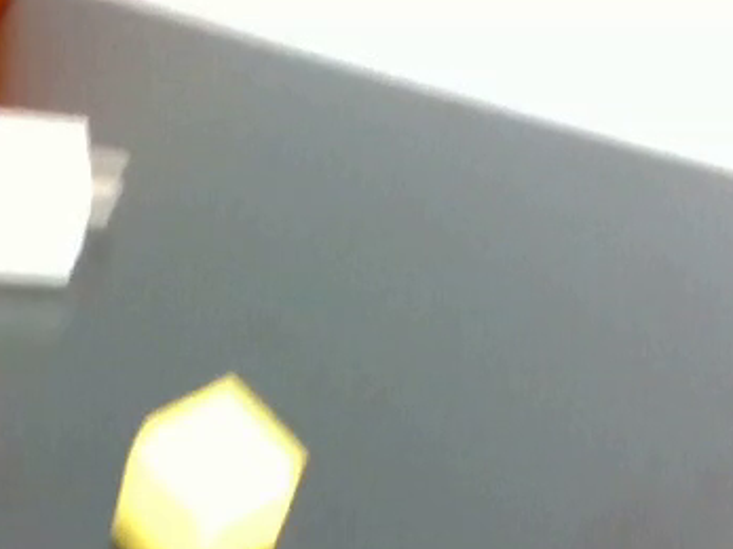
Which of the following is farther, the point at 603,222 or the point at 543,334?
the point at 603,222

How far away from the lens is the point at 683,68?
65.7cm

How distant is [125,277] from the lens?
472mm

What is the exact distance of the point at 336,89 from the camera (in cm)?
61.6

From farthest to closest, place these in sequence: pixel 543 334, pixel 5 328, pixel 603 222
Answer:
pixel 603 222 > pixel 543 334 > pixel 5 328

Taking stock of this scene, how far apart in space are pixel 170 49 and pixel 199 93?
0.114 feet

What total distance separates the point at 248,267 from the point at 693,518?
188 millimetres

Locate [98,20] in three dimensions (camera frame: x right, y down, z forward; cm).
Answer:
(-12.5, -11.9, 60.1)

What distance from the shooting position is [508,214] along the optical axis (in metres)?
0.578

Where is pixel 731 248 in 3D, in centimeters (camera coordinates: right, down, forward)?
(16.6, -1.1, 60.9)

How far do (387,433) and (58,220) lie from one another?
0.138 metres

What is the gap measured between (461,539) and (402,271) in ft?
0.448

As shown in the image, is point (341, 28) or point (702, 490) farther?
point (341, 28)

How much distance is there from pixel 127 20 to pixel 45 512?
299mm

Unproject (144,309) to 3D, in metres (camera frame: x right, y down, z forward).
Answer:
(-0.081, 0.012, 0.463)

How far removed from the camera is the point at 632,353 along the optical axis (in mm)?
527

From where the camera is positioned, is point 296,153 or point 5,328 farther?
point 296,153

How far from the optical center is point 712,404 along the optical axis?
517mm

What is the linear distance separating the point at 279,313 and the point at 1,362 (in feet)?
0.359

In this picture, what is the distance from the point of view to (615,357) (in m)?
0.522

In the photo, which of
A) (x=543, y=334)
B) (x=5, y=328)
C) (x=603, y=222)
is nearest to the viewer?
(x=5, y=328)

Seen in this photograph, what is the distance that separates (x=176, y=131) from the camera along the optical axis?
21.76 inches

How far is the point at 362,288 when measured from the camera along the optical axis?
1.671 ft
